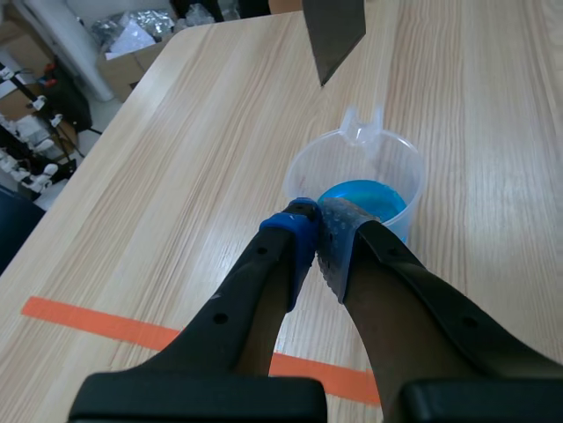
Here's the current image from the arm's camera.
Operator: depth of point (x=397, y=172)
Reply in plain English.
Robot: Looking through the camera, point (x=397, y=172) is about 0.265 m away.
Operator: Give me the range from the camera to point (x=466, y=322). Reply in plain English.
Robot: The range from the camera to point (x=466, y=322) is 0.068 m.
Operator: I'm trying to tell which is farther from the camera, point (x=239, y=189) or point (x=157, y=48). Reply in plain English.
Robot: Of point (x=239, y=189) and point (x=157, y=48), the one with the larger depth is point (x=157, y=48).
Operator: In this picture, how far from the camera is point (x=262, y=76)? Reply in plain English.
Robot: The distance from the camera to point (x=262, y=76) is 0.487 m.
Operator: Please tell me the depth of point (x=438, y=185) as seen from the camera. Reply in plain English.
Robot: The estimated depth of point (x=438, y=185) from the camera is 0.313 m.
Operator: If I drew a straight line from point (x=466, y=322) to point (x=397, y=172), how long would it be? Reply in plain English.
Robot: Straight-line distance, point (x=466, y=322) to point (x=397, y=172): 0.211 m.
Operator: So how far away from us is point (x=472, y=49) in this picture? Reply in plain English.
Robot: Point (x=472, y=49) lies at roughly 0.408 m from the camera.
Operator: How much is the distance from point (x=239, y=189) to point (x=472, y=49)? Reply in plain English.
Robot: Measured point to point, point (x=239, y=189) and point (x=472, y=49) are 0.323 m apart.
